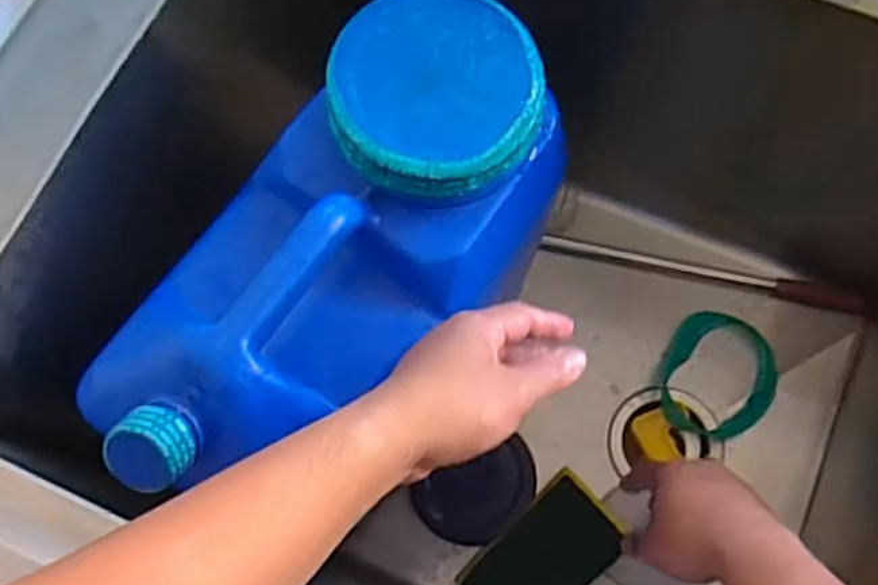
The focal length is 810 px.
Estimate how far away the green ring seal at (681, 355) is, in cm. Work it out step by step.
Edge pixels: (718, 311), (718, 444)
Physical span ~ 13.5 cm
Span in the image = 444 - 311 = 133 px
Depth = focal length * physical span / span in the image = 810 * 13.5 / 133 = 82.2 cm
